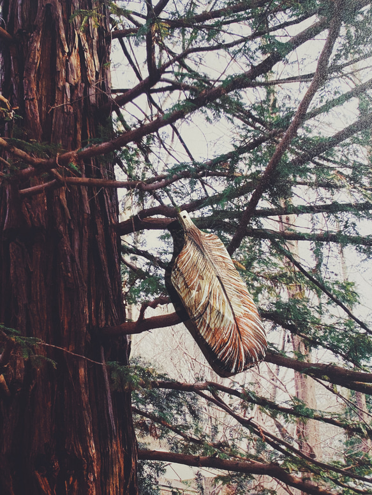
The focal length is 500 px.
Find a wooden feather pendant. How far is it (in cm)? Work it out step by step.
Pixel: (217, 302)
Edge pixels: (181, 211), (244, 369)
Span in the image = sqrt((244 - 181)^2 + (369 - 211)^2) = 170 px
Real span: about 30.0 cm
Depth = focal length * real span / span in the image = 500 * 30.0 / 170 = 88.2 cm
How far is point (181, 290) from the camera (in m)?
0.876
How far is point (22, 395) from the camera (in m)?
1.271
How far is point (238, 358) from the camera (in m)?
0.830
